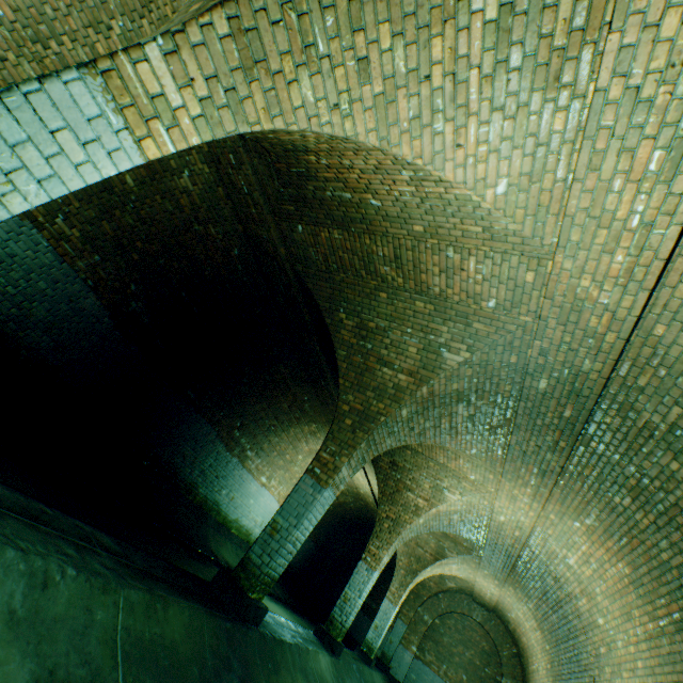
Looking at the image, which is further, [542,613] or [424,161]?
[542,613]

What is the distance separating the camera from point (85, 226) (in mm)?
5887

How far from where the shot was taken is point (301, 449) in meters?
12.4

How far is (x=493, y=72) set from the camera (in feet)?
8.50

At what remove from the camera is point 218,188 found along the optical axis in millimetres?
5988

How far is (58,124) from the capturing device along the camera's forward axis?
1.67 metres

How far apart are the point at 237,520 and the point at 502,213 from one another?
12140 millimetres

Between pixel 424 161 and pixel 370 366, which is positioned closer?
pixel 424 161

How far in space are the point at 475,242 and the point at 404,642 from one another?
1781 centimetres

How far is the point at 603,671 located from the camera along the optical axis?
20.6 ft

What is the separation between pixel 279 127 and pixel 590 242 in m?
2.84

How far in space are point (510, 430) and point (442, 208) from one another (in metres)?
3.99

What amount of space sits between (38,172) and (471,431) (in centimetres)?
632

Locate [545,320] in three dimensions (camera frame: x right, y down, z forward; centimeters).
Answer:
(230, -23, 385)

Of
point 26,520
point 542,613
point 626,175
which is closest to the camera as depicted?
point 26,520

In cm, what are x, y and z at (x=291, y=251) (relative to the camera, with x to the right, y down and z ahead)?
(-88, -160, 606)

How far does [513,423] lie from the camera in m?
5.38

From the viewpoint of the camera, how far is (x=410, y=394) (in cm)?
530

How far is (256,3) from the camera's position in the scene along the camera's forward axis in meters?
2.08

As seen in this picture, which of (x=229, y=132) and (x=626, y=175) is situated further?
(x=626, y=175)

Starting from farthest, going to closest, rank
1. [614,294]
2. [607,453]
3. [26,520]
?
[607,453]
[614,294]
[26,520]

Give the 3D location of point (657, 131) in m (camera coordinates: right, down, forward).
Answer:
(2.20, -1.45, 2.37)

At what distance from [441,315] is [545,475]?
3.47m
